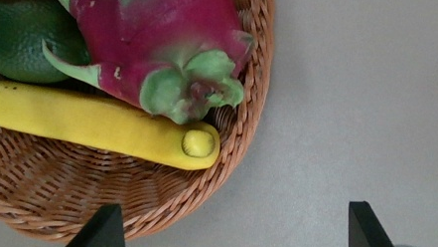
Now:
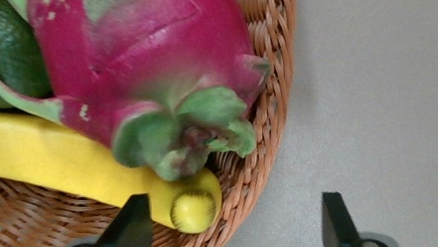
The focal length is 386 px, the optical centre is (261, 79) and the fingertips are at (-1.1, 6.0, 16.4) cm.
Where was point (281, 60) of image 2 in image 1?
[264, 37]
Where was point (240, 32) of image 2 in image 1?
[231, 14]
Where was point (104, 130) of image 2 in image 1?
[132, 86]
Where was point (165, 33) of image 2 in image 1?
[175, 13]
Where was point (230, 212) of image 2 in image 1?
[227, 157]
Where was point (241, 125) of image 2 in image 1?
[232, 81]
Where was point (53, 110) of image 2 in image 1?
[93, 73]
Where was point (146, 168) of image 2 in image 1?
[161, 119]
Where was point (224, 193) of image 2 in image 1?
[222, 143]
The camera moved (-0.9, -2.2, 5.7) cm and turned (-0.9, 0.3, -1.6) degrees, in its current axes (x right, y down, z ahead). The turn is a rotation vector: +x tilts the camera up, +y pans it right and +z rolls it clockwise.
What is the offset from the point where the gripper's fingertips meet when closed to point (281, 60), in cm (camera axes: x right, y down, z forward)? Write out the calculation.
Match in image 1: (264, 37)
Lens distortion: small
With the camera's turn undone = (264, 37) rotated by (0.9, -0.3, 1.6) degrees = (263, 31)
Shift in y = 31 - 60 = -29 px
Pixels from centre = 31 - 79 = -48 px
Depth = (focal length * move down - pixels from centre * move ahead) / shift = (386 * (-2.2) - (-48) * 5.7) / (-29) = (-849.2 - (-273.6)) / (-29) = -575.6 / (-29) = 19.8 cm
Right of the camera = (x - centre x) * depth / focal length = (281 - 261) * 19.8 / 386 = 1.0 cm
Down from the camera = (y - centre y) * depth / focal length = (60 - 79) * 19.8 / 386 = -1.0 cm
Offset = (right, down, depth) - fingertips = (1.0, -1.0, 19.8) - (-1.1, 6.0, 16.4) = (2.1, -7.0, 3.4) cm
Between the fingers? no
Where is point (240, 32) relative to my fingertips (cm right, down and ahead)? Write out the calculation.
Match in image 1: (231, 14)
Lens distortion: small
With the camera's turn undone = (231, 14) rotated by (0.9, -0.3, 1.6) degrees = (231, 7)
Shift in y = 7 - 32 = -25 px
Pixels from centre = 7 - 79 = -72 px
Depth = (focal length * move down - pixels from centre * move ahead) / shift = (386 * (-2.2) - (-72) * 5.7) / (-25) = (-849.2 - (-410.4)) / (-25) = -438.8 / (-25) = 17.6 cm
Right of the camera = (x - centre x) * depth / focal length = (240 - 261) * 17.6 / 386 = -1.0 cm
Down from the camera = (y - centre y) * depth / focal length = (32 - 79) * 17.6 / 386 = -2.1 cm
Offset = (right, down, depth) - fingertips = (-1.0, -2.1, 17.6) - (-1.1, 6.0, 16.4) = (0.1, -8.1, 1.2) cm
Between the fingers? no
